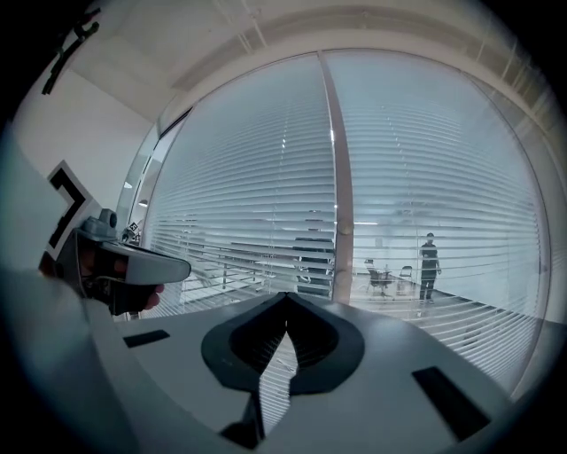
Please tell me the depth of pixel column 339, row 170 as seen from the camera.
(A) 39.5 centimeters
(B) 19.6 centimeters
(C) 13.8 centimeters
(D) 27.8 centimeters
(D)
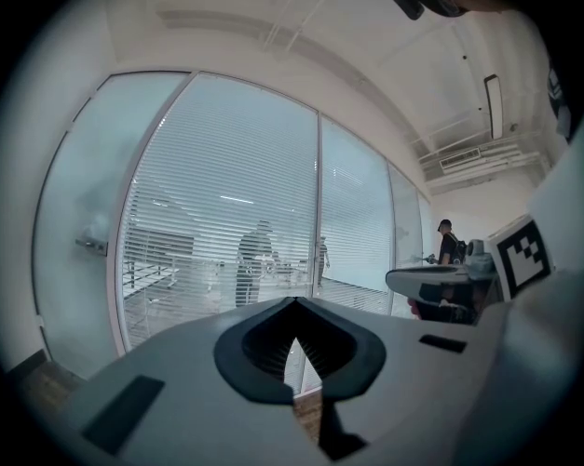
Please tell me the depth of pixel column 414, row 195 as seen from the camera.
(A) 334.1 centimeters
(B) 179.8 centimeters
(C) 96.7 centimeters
(B)
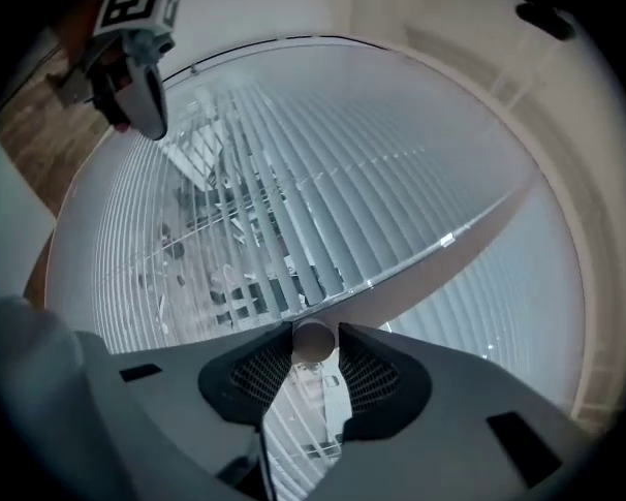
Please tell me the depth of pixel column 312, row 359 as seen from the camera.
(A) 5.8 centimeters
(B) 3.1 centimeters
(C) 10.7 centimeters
(C)
